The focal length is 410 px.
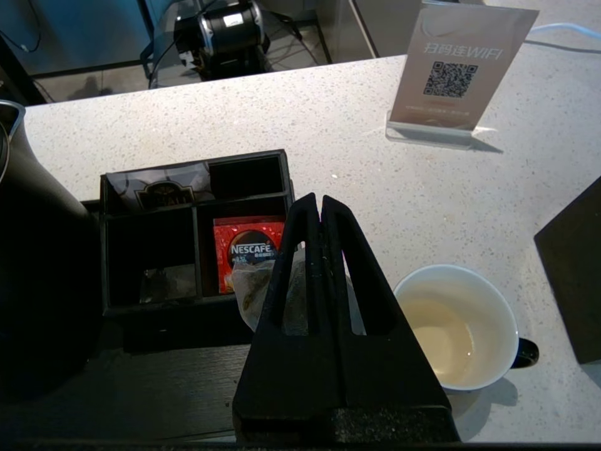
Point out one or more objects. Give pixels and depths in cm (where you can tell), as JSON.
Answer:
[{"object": "tea bag", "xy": [251, 289]}, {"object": "cup", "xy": [456, 325], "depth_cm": 34.0}, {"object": "red packet", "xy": [249, 250], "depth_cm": 36.0}]

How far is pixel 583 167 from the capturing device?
467 mm

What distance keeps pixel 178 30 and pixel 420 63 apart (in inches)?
49.17

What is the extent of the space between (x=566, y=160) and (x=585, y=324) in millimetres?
204

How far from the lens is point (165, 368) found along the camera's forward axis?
1.205 ft

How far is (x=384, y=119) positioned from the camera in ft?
1.65

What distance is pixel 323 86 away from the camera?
20.79 inches

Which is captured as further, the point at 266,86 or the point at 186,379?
the point at 266,86

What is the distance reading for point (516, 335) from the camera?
0.939 feet

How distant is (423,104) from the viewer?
0.46 m

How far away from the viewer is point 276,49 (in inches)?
55.86

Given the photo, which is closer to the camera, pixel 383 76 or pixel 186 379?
pixel 186 379

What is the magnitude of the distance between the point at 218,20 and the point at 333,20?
1.655 feet

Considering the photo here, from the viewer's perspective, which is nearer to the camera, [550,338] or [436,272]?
[436,272]

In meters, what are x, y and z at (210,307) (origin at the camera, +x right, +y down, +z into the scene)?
(-0.074, 0.068, 0.334)

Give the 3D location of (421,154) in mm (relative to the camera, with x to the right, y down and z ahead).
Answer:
(140, -82, 478)

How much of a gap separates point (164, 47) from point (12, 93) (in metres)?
0.60

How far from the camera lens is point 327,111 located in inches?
19.98
